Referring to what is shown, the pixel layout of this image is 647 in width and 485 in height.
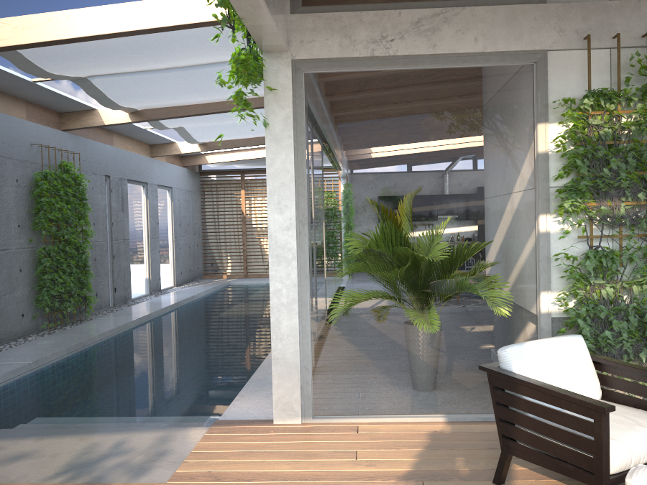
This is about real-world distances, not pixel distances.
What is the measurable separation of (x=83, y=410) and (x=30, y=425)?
1.52 feet

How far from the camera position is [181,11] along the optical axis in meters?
5.95

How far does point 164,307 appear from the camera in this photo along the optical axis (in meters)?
12.0

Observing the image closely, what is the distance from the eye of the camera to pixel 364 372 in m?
4.69

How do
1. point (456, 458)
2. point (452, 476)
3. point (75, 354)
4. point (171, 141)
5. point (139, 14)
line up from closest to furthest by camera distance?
point (452, 476) → point (456, 458) → point (139, 14) → point (75, 354) → point (171, 141)

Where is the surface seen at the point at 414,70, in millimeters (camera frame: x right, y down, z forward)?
(658, -1242, 4599)

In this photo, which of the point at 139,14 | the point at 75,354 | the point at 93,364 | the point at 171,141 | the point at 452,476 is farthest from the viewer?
the point at 171,141

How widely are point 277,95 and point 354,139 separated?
63 centimetres

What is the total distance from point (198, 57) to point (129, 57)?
761 millimetres

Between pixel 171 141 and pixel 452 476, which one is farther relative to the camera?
pixel 171 141

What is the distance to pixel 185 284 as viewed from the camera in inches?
658

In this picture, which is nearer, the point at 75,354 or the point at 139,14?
the point at 139,14

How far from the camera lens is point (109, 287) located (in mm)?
12057

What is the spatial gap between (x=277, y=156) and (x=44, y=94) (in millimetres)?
5915

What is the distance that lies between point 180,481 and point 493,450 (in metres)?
1.93

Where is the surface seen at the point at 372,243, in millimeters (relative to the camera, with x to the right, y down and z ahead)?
(361, 6, 4658)

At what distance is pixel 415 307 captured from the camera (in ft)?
15.2

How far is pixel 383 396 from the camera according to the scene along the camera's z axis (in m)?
4.68

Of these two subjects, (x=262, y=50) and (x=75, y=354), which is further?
(x=75, y=354)

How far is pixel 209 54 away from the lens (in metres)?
7.25

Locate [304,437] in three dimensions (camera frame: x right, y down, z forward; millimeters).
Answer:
(-130, 1337, 4372)

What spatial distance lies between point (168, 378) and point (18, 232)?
3.77m

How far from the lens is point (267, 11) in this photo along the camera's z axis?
3.73 metres
